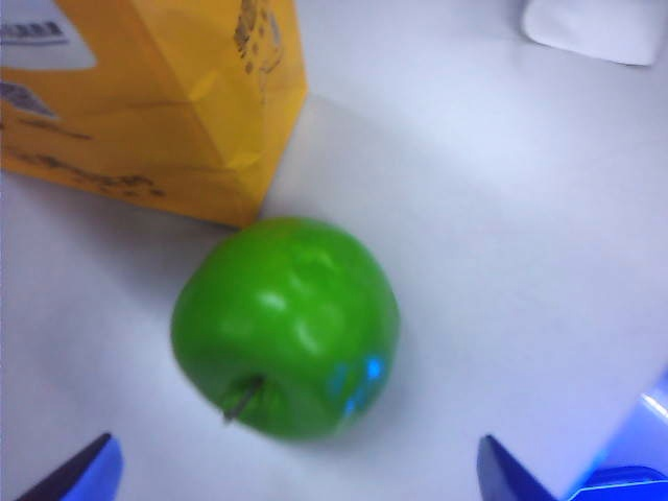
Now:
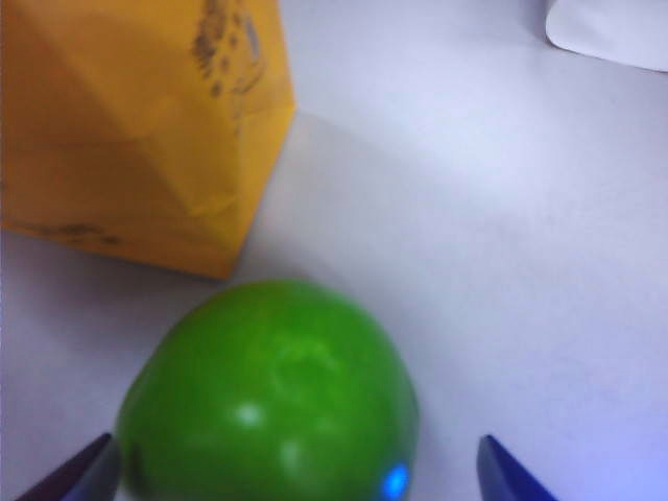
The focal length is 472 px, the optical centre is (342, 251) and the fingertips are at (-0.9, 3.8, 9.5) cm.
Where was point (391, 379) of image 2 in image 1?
[377, 287]
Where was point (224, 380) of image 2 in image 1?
[254, 276]
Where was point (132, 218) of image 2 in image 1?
[179, 170]
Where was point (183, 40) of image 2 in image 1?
[227, 28]
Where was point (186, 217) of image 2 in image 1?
[221, 170]
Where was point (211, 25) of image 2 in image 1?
[246, 18]
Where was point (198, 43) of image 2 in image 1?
[238, 31]
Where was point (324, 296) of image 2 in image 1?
[328, 226]
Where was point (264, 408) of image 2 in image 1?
[283, 295]
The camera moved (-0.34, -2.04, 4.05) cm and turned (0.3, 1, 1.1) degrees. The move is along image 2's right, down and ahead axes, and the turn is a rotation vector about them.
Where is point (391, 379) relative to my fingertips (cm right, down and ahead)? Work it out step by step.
In image 1: (377, 287)
Lens distortion: small
With the camera's turn undone = (377, 287) rotated by (-0.3, -1, -1.1) degrees = (369, 289)
Shift in y = 289 - 379 = -90 px
Pixels from centre = 289 - 251 = 38 px
Depth = (focal length * move down - pixels from centre * move ahead) / shift = (472 * (-2.04) - 38 * 4.05) / (-90) = (-962.88 - 153.9) / (-90) = -1116.78 / (-90) = 12.4 cm
Right of the camera = (x - centre x) * depth / focal length = (391 - 342) * 12.4 / 472 = 1.3 cm
Down from the camera = (y - centre y) * depth / focal length = (379 - 251) * 12.4 / 472 = 3.4 cm
From the fingertips = (right, down, depth) - fingertips = (1.3, 3.4, 12.4) - (-0.9, 3.8, 9.5) = (2.2, -0.4, 2.9) cm
Between the fingers? no
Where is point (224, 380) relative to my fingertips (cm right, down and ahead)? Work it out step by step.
In image 1: (254, 276)
Lens distortion: small
With the camera's turn undone = (254, 276) rotated by (-0.3, -1, -1.1) degrees = (246, 280)
Shift in y = 280 - 380 = -100 px
Pixels from centre = 280 - 251 = 29 px
Depth = (focal length * move down - pixels from centre * move ahead) / shift = (472 * (-2.04) - 29 * 4.05) / (-100) = (-962.88 - 117.45) / (-100) = -1080.33 / (-100) = 10.8 cm
Right of the camera = (x - centre x) * depth / focal length = (224 - 342) * 10.8 / 472 = -2.7 cm
Down from the camera = (y - centre y) * depth / focal length = (380 - 251) * 10.8 / 472 = 3.0 cm
From the fingertips = (right, down, depth) - fingertips = (-2.7, 3.0, 10.8) - (-0.9, 3.8, 9.5) = (-1.8, -0.8, 1.3) cm
Between the fingers? no
